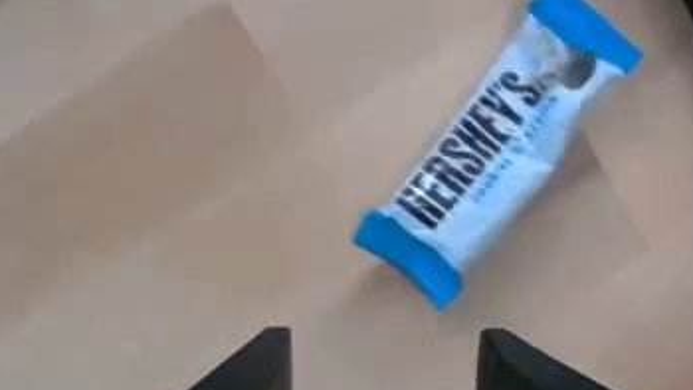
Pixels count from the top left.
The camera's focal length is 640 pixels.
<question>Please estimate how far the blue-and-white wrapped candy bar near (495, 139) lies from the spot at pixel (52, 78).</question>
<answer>12.5 centimetres</answer>
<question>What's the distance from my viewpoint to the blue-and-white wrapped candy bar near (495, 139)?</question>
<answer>18.5 centimetres</answer>
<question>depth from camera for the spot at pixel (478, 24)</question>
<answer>19.5 centimetres</answer>
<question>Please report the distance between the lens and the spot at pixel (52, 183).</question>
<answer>18.2 centimetres</answer>
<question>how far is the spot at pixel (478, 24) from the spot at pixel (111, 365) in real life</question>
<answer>14.7 centimetres</answer>
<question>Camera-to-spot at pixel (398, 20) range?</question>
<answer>19.2 centimetres</answer>
